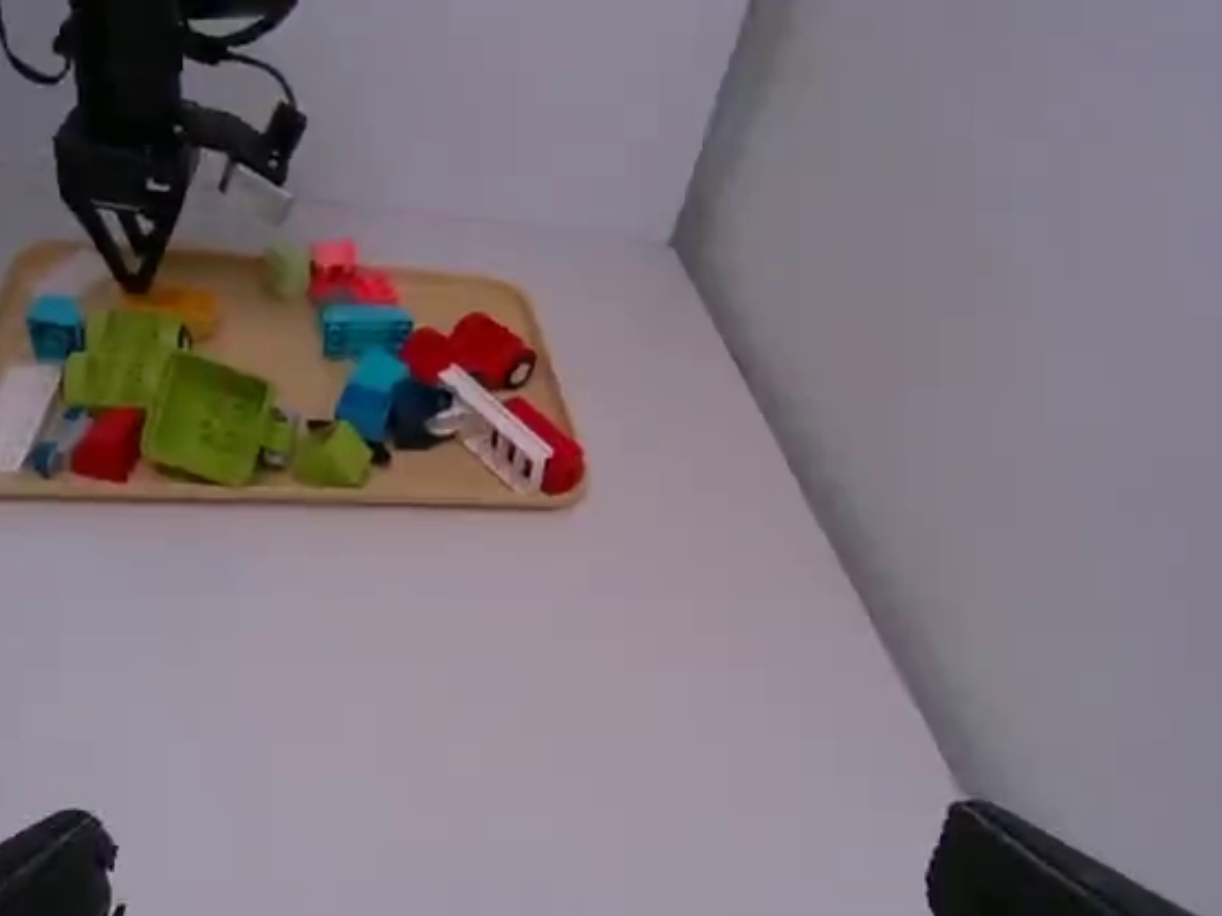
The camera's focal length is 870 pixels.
Estimate depth: the bright blue block @ <56, 318>. Give it in m.
=> Approx. 0.533 metres
Jaw opening for the bright blue block @ <56, 318> (m)?
=> Approx. 0.033 metres
